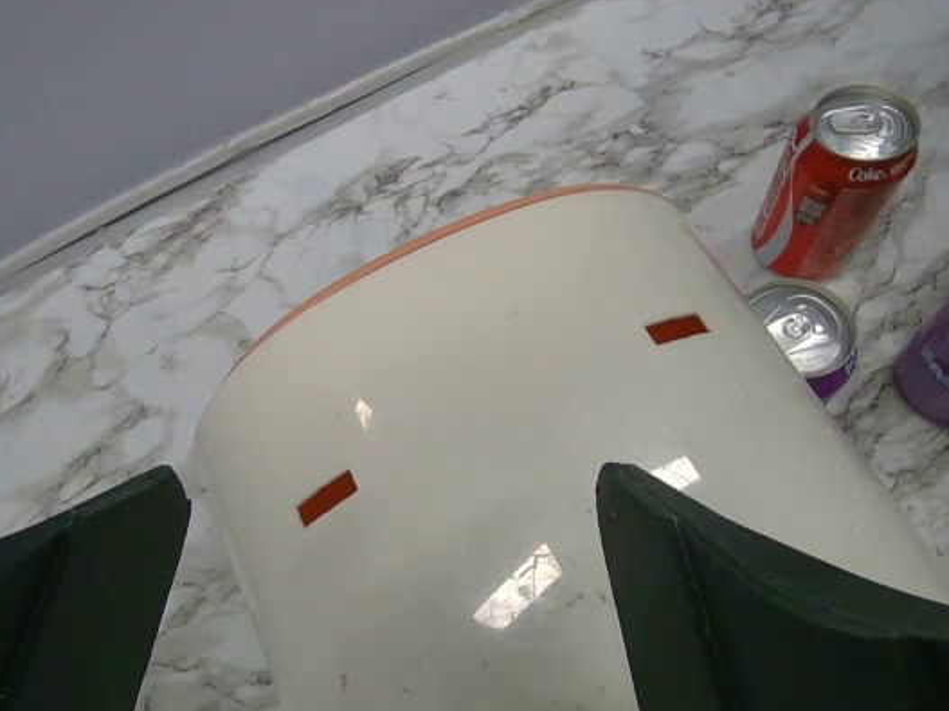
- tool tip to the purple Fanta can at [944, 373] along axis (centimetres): 16.8
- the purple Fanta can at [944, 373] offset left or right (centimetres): right: 29.2
